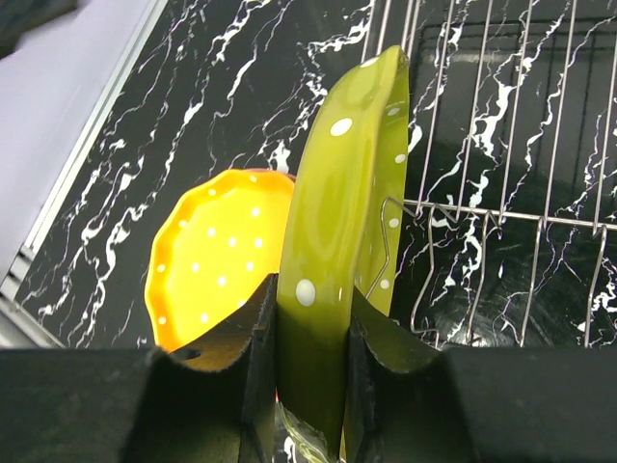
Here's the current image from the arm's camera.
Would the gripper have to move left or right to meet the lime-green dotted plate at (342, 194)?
right
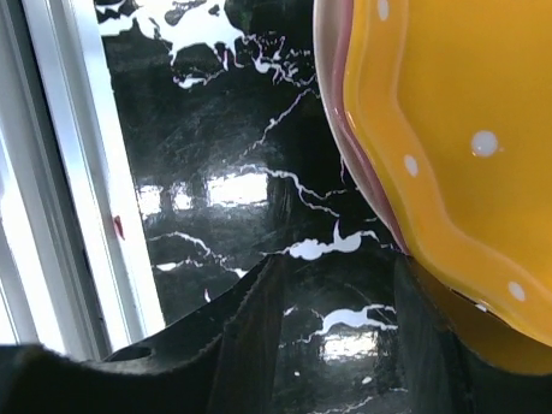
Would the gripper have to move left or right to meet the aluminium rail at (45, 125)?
left
